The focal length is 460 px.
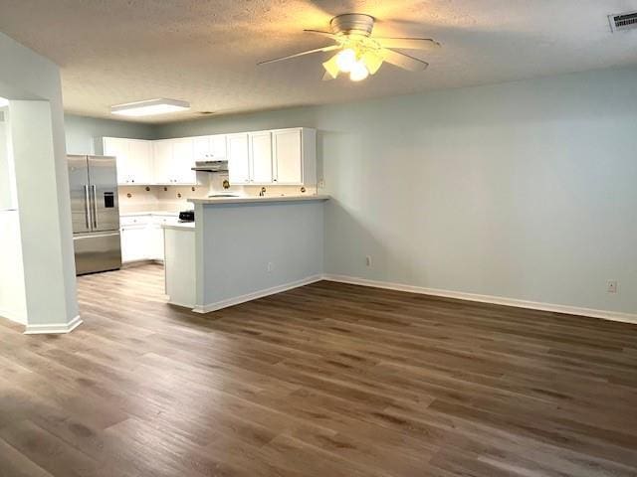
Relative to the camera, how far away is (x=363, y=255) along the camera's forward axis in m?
6.24

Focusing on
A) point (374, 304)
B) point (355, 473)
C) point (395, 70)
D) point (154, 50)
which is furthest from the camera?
point (374, 304)

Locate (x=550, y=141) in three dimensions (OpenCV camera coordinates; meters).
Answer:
(2.42, -1.01, 4.78)

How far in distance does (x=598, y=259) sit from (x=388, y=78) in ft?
9.21

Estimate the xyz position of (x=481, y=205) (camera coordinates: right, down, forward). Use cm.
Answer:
(186, -38, 526)

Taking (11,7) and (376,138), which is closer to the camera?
(11,7)

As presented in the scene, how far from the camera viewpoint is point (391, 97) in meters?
5.79

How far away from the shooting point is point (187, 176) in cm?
784

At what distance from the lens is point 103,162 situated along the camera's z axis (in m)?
7.02

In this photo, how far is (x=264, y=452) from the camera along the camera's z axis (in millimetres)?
2320

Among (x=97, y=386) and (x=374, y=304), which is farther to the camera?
(x=374, y=304)

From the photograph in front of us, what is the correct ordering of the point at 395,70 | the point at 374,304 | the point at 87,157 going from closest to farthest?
1. the point at 395,70
2. the point at 374,304
3. the point at 87,157

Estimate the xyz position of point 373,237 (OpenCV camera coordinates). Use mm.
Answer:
(735, -20, 6109)

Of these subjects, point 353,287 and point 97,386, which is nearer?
point 97,386

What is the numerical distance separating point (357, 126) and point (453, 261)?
217 centimetres

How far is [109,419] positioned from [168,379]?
593 millimetres

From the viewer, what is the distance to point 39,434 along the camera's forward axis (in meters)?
2.49

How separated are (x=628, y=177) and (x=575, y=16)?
2.13 m

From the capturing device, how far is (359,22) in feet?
9.59

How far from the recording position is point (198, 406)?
280cm

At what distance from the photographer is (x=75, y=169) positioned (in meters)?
6.68

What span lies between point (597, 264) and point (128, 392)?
4.42 m

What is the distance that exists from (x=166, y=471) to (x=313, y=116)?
17.1ft
